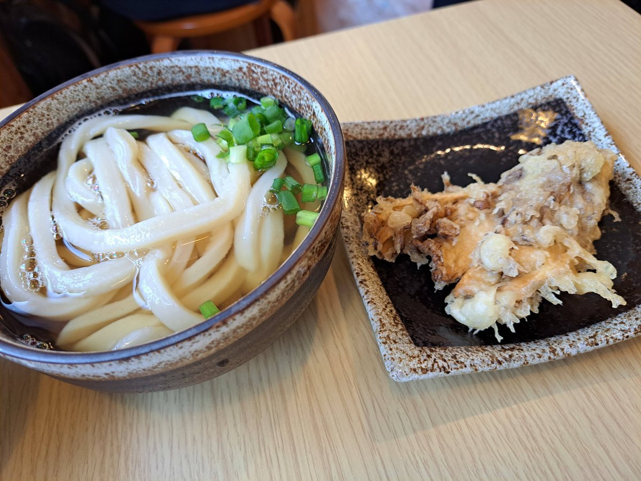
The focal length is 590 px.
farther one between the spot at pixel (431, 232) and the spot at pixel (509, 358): the spot at pixel (431, 232)
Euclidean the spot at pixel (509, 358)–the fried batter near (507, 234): 7.0 cm
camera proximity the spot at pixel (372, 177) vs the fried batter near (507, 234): the fried batter near (507, 234)
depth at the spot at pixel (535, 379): 27.8 cm
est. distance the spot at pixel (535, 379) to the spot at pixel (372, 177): 14.9 cm
